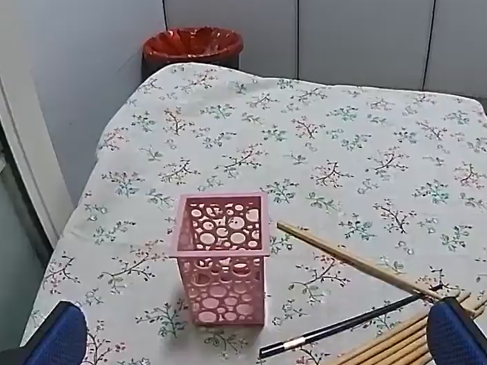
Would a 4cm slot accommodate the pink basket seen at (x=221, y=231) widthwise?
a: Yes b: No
b

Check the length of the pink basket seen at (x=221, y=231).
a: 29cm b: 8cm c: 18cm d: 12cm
d

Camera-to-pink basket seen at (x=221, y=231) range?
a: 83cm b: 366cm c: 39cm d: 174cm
c

